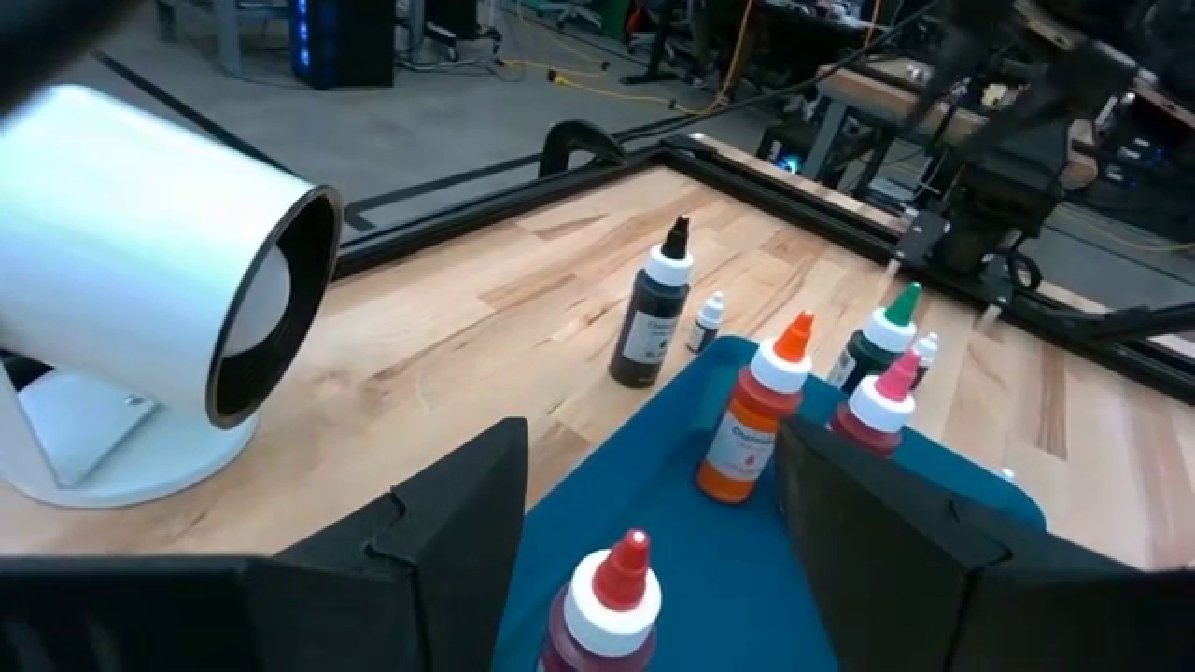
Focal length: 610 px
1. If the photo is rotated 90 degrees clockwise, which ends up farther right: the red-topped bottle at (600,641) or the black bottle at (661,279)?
the black bottle
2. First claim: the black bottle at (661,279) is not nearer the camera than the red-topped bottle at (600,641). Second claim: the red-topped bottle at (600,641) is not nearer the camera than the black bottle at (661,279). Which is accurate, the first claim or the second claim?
the first claim
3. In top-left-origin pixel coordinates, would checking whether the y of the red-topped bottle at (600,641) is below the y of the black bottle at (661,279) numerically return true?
no
